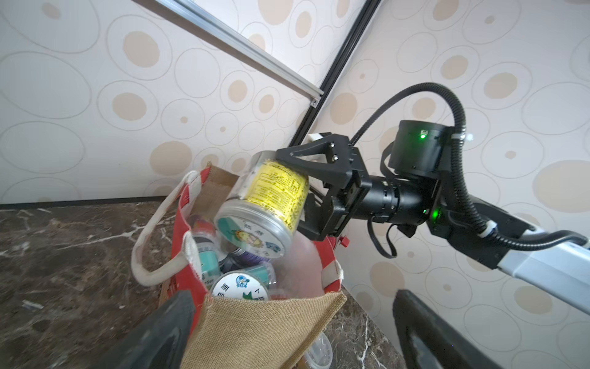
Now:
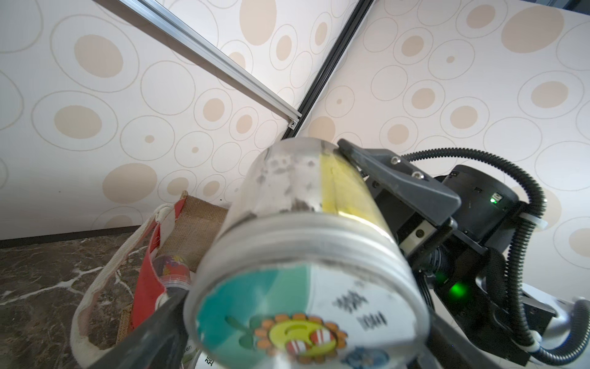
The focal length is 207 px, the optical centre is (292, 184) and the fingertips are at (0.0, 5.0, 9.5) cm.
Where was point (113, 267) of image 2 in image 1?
[156, 218]
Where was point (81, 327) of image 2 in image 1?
[138, 258]
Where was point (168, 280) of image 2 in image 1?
[197, 231]
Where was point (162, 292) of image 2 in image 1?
[188, 230]
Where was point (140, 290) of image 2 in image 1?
[175, 233]
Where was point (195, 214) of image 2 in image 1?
[219, 182]
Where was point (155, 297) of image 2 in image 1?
[183, 233]
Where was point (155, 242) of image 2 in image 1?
[186, 199]
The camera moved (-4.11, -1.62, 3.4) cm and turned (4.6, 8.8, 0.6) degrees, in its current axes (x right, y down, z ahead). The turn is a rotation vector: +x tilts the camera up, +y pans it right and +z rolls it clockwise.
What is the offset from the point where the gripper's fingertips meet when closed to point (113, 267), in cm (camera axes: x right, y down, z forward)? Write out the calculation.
Match in image 1: (156, 218)
Lens distortion: small, but non-square pixels can throw off triangulation
Estimated depth ~ 24.3 cm
Right of the camera ~ -21.2 cm
Down from the camera ~ 9.2 cm
From the fingertips = (right, down, depth) - fingertips = (-21.2, 9.2, 24.3) - (0.0, 5.0, 9.5) = (-21.2, 4.2, 14.8) cm
Between the fingers? no
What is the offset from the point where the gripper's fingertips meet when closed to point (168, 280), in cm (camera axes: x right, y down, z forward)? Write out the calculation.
Match in image 1: (197, 231)
Lens distortion: small, but non-square pixels can throw off triangulation
Estimated depth ~ 26.7 cm
Right of the camera ~ -16.1 cm
Down from the camera ~ 11.7 cm
From the fingertips = (right, down, depth) - fingertips = (-16.1, 11.7, 26.7) - (0.0, 5.0, 9.5) = (-16.1, 6.7, 17.2) cm
Between the fingers? no
